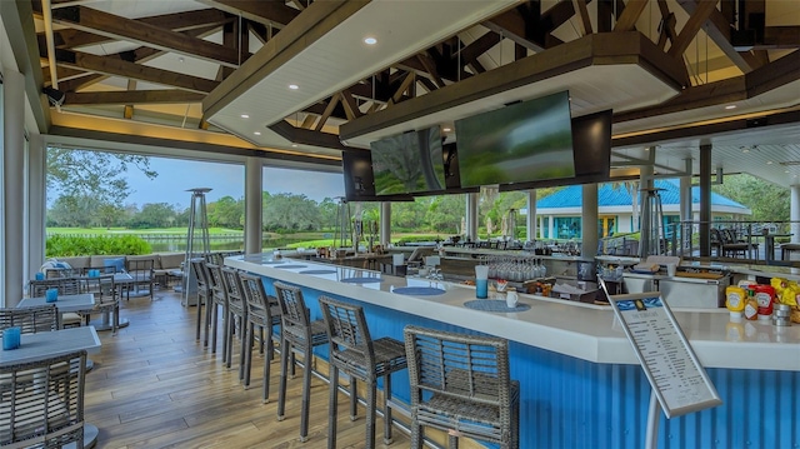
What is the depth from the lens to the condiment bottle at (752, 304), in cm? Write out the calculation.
Opposite edges: (752, 289), (750, 320)
Physical span parallel to the image plane ≈ 15.4 cm
Span in pixels = √((752 − 750)² + (320 − 289)²) = 31 px
Focal length ≈ 410 px
Distance = focal length × physical span ÷ span in pixels = 410 × 15.4 ÷ 31 = 203.7 cm
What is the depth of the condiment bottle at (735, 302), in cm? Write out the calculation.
Opposite edges: (736, 285), (735, 318)
Physical span parallel to the image plane ≈ 16.7 cm
Span in pixels = √((736 − 735)² + (318 − 285)²) = 33 px
Distance = focal length × physical span ÷ span in pixels = 410 × 16.7 ÷ 33 = 207.5 cm
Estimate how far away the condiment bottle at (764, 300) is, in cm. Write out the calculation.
Opposite edges: (765, 284), (764, 320)
Physical span parallel to the image plane ≈ 17.5 cm
Span in pixels = √((765 − 764)² + (320 − 284)²) = 36 px
Distance = focal length × physical span ÷ span in pixels = 410 × 17.5 ÷ 36 = 199.3 cm
